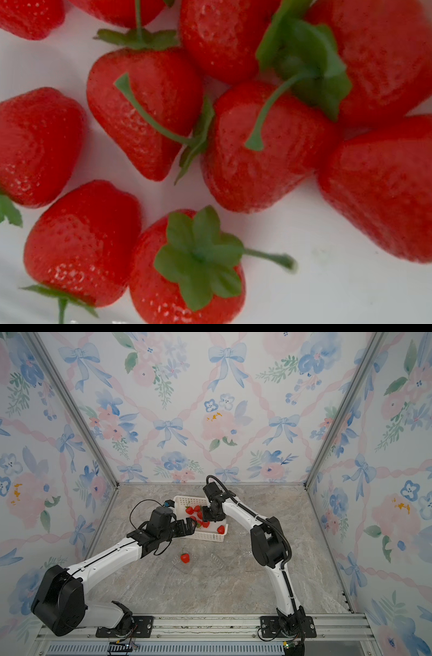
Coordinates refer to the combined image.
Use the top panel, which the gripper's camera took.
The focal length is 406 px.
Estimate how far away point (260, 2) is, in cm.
12.2
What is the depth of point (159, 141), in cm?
13.0
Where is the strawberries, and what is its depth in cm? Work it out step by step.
Location: (154, 114)
Edges: (109, 136), (194, 66)
Span in pixels = √((194 − 109)² + (136 − 66)²) = 110 px
Physical span ≈ 3.5 cm
Depth = focal length × physical span ÷ span in pixels = 406 × 3.5 ÷ 110 = 12.9 cm
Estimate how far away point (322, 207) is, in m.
0.150
